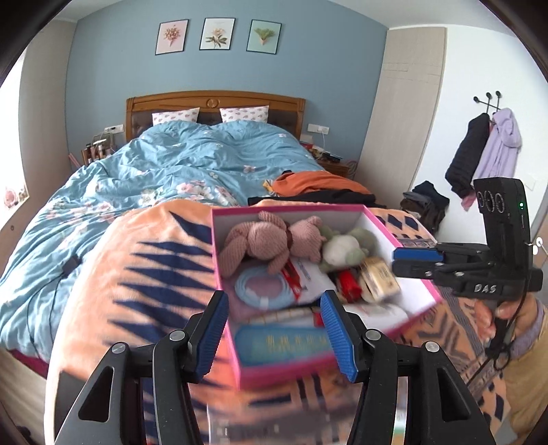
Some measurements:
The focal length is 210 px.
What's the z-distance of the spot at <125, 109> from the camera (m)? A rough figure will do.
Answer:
1.40 meters
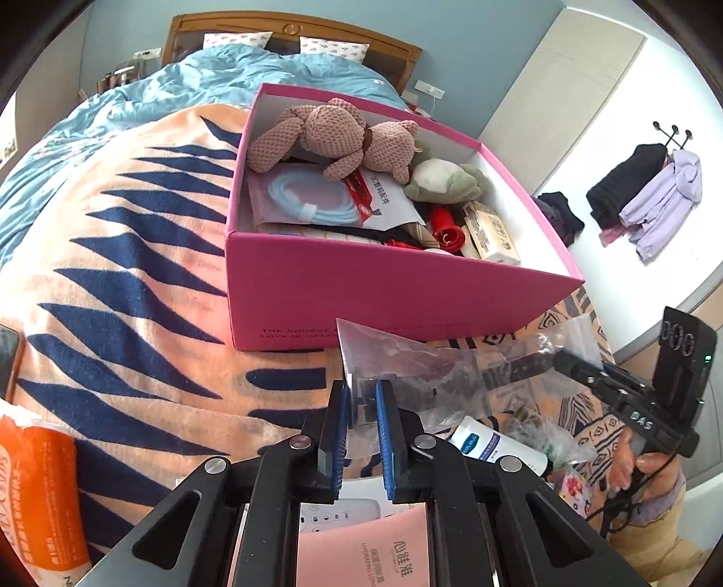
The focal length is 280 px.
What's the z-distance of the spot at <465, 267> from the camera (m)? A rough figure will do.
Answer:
0.14 meters
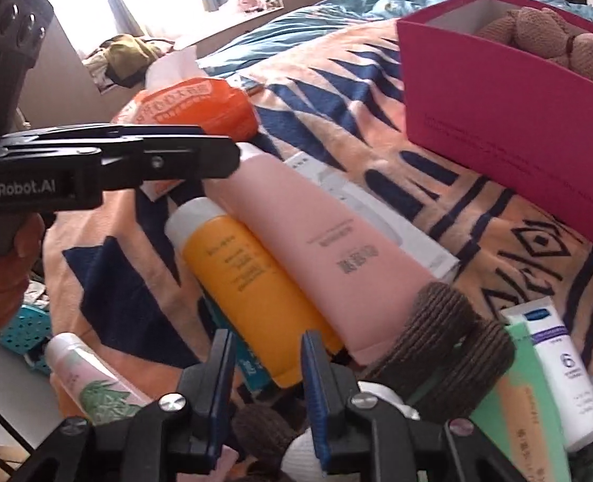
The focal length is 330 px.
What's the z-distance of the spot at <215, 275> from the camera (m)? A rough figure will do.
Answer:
0.17 meters
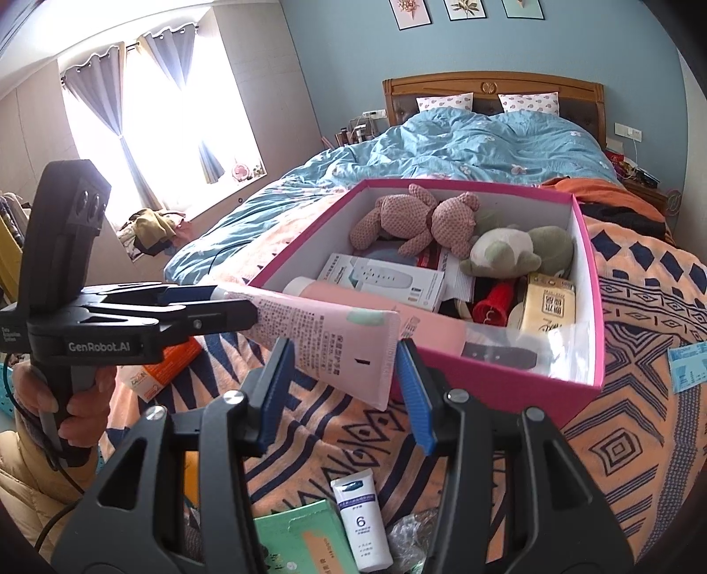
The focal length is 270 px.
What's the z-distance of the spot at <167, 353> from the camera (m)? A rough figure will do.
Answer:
0.30 meters
